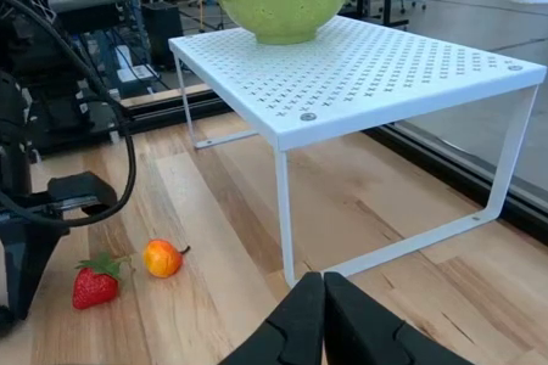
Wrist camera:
(1) If you stood in front of the camera looking at it, would the small round orange fruit located at x=161, y=254 be on your left?
Solution: No.
(2) Which vertical line of a 3x3 composition grid lies closer to the strawberry located at x=96, y=284: left or right?
Solution: Left.
(3) If the robot grabbed at the view's centre and missed the strawberry located at x=96, y=284, on which side of the strawberry located at x=96, y=284 did that attempt land, right or left?
Solution: Right.
